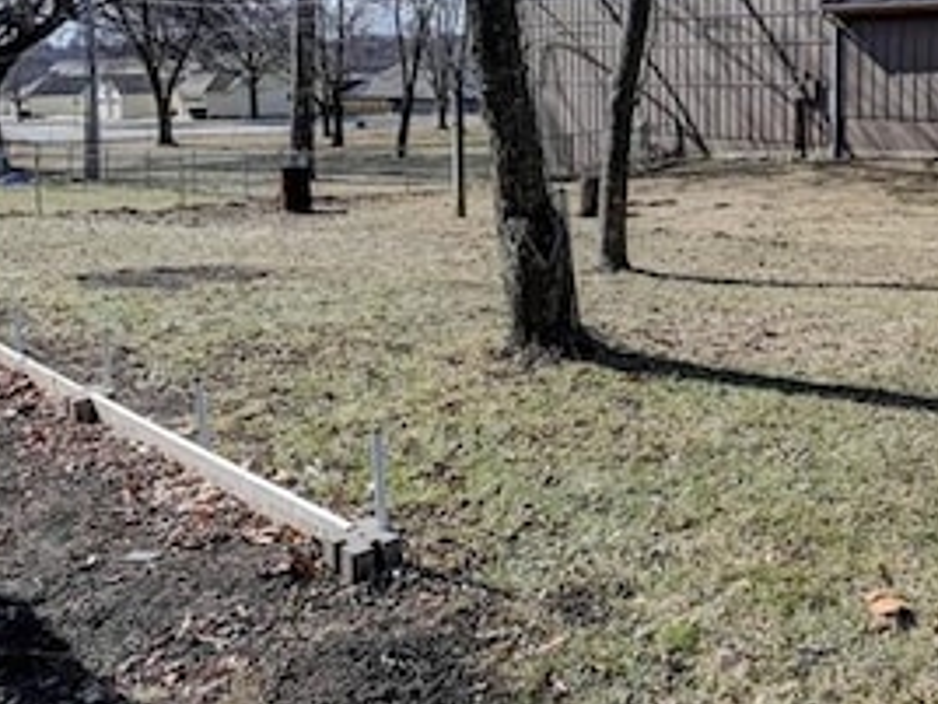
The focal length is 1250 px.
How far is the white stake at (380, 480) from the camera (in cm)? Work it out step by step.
Endpoints: (378, 428), (381, 531)
Physical span ≈ 32.5 cm
Apparent span = √((381 − 378)² + (531 − 428)²) = 103 px
Depth = focal length × physical span / apparent span = 1250 × 32.5 / 103 = 394.4 cm
